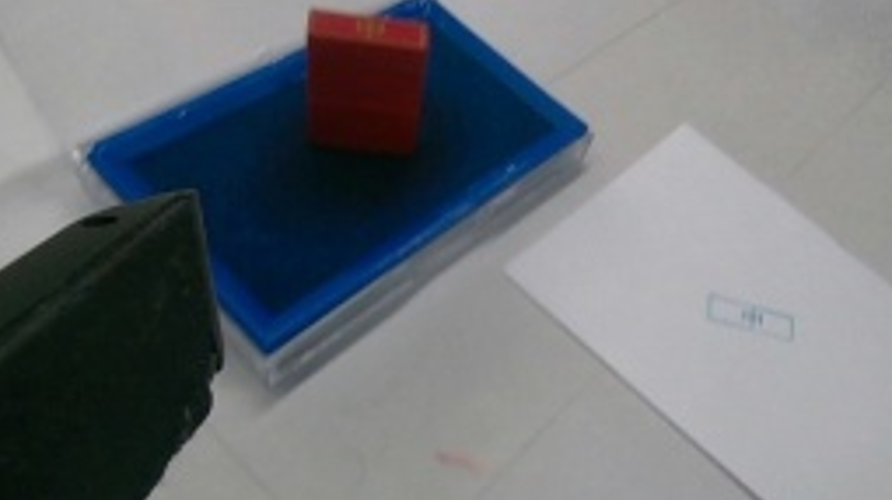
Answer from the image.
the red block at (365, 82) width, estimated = 1.3in
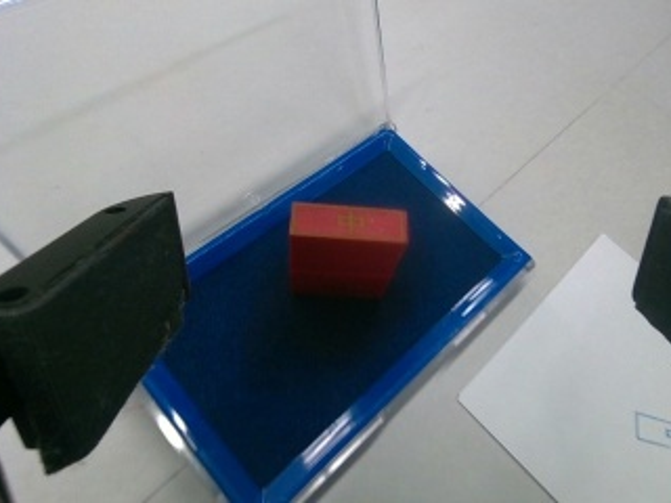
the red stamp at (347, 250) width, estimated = 1.3in
